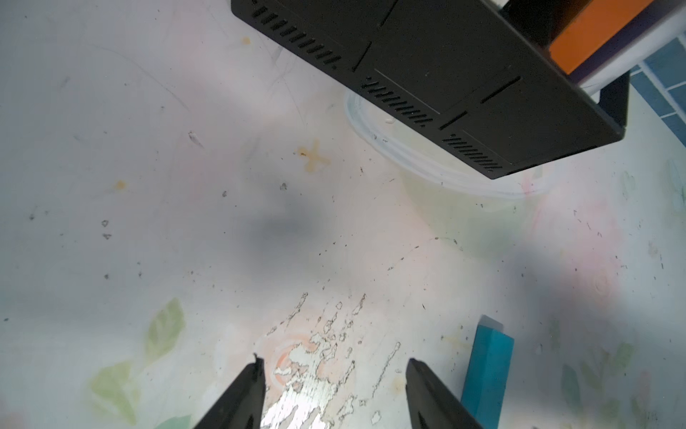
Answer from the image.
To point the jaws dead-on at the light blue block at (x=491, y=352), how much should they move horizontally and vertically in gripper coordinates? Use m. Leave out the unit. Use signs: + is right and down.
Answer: [0.127, 0.089]
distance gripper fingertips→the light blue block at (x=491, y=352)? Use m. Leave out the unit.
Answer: 0.170
